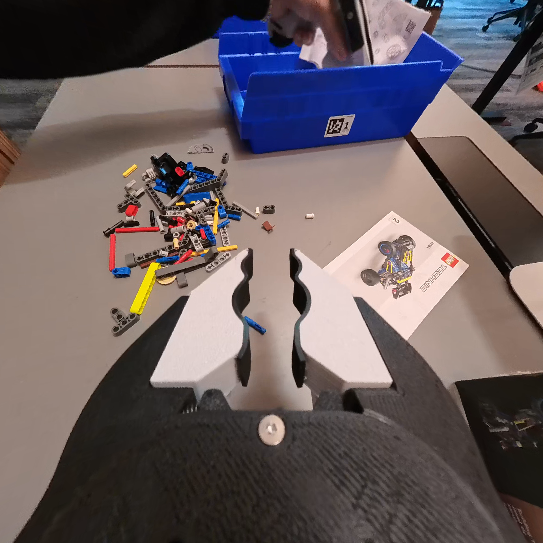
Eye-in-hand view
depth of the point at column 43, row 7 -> 21.3cm.
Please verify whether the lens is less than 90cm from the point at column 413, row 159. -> Yes.
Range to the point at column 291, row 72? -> 25.3cm.
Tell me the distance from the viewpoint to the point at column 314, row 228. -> 27.8cm.
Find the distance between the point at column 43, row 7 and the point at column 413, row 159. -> 46.2cm.
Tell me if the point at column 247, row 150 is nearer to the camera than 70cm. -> Yes.
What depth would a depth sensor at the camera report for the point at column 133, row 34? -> 25.2cm.
